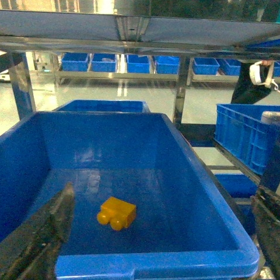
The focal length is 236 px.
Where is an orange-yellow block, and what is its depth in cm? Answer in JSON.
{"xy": [117, 213], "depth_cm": 46.5}
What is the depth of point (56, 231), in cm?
8.4
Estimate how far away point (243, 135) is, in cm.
83.3
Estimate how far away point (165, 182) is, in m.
0.549
